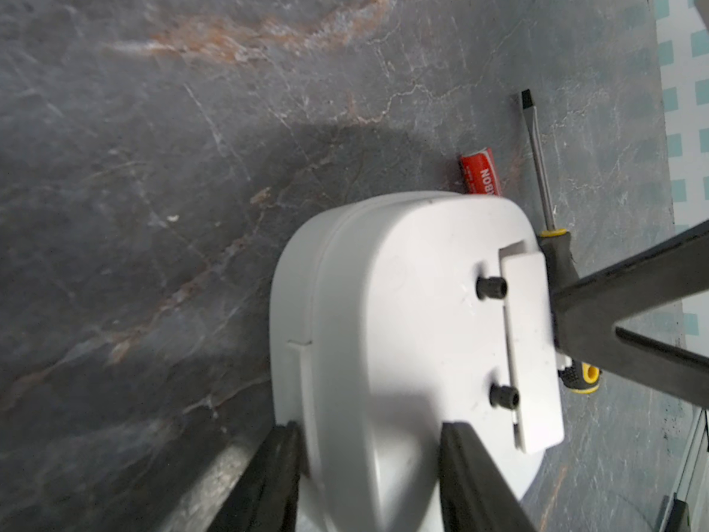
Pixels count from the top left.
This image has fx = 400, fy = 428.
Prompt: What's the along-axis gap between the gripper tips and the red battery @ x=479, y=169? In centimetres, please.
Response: 10.3 cm

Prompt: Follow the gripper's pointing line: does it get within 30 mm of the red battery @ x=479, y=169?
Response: no

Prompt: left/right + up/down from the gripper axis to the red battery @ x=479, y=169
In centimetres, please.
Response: 5.1 cm right, then 2.8 cm up

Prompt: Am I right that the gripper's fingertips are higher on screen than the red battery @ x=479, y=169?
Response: no

